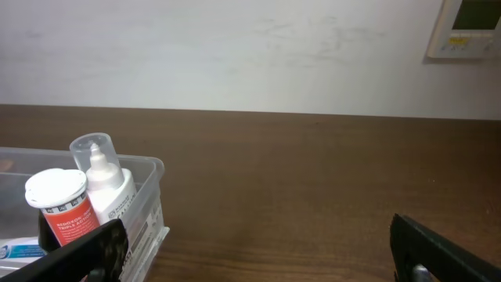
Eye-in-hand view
the bin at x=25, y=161 from gripper fingertips - 31.5cm
the white bottle from gripper fingertips - 17.0cm
